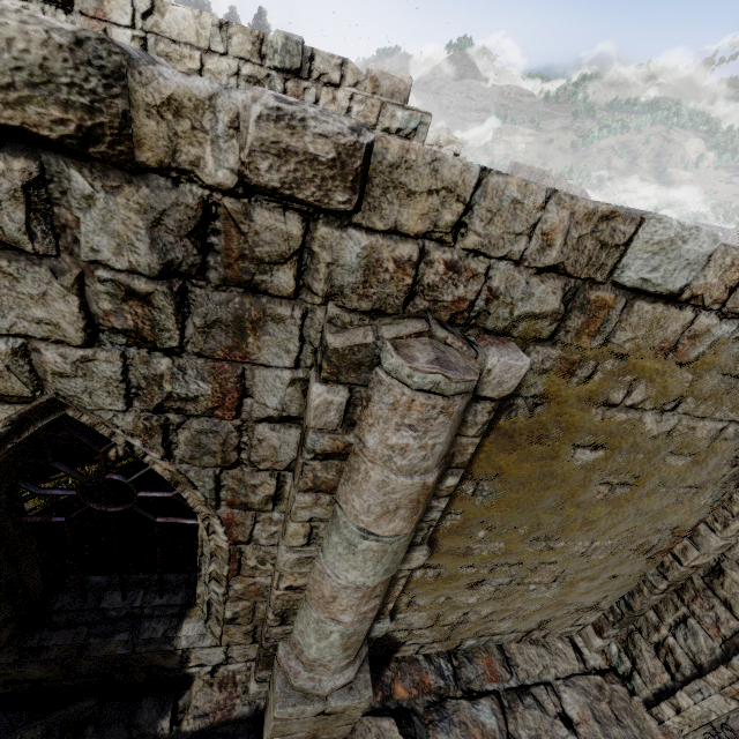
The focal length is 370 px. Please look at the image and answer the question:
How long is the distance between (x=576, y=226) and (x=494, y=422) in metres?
1.52

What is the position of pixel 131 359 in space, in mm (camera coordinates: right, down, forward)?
(-1396, -57, 2164)

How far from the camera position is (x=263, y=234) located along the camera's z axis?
192 centimetres

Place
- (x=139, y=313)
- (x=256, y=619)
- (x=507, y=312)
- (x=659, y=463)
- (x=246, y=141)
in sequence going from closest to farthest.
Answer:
1. (x=246, y=141)
2. (x=139, y=313)
3. (x=507, y=312)
4. (x=659, y=463)
5. (x=256, y=619)

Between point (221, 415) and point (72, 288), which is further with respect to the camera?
point (221, 415)

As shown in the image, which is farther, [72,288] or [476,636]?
[476,636]

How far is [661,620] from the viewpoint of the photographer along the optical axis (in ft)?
17.7

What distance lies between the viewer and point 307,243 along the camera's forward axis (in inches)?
78.0

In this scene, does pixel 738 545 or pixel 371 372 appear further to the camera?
pixel 738 545

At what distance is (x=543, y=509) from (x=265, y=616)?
3.11 m

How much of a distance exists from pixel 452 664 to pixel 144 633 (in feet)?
13.6

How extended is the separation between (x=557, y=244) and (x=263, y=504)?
285 centimetres

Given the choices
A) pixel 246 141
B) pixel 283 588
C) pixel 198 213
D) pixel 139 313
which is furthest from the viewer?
pixel 283 588

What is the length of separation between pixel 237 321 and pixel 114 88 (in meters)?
1.11

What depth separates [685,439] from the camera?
11.8 feet

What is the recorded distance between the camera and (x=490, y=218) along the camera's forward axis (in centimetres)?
209

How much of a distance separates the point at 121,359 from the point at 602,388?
344 centimetres

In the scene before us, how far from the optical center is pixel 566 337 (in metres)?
2.66

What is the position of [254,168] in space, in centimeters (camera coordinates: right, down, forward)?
(-53, -94, 172)

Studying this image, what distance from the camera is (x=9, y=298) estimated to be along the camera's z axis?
187cm

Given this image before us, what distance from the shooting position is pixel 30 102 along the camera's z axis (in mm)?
1455

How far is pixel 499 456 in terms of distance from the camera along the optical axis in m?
3.22

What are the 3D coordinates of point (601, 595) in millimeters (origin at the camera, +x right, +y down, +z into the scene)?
(3397, 3312, 5422)
